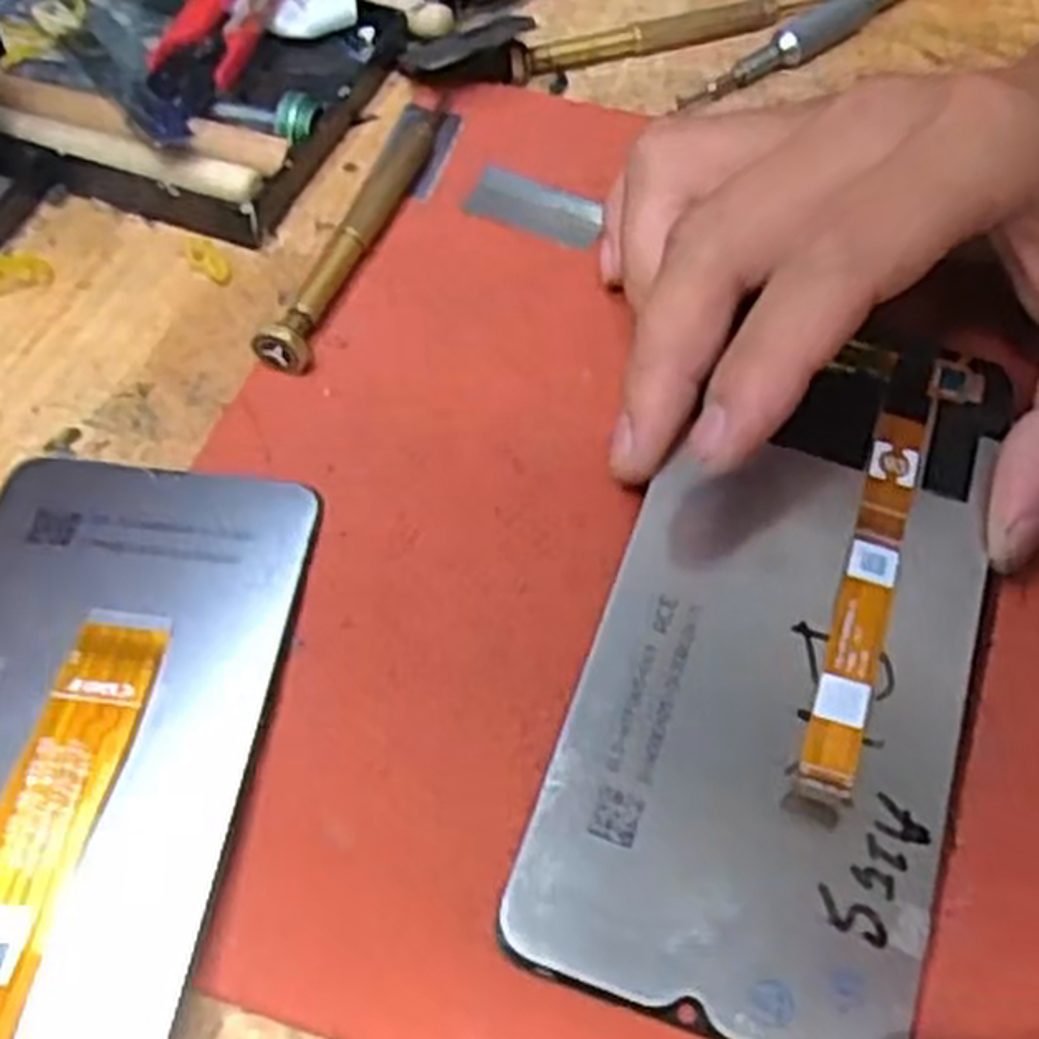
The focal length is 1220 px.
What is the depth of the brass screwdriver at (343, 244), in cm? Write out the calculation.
Edge pixels: (439, 109), (270, 369)
Real size parallel to the image plane ≈ 8.1 cm
Apparent size = √((439 - 270)² + (369 - 109)²) = 310 px
Depth = focal length · real size / apparent size = 1220 · 8.1 / 310 = 31.9 cm
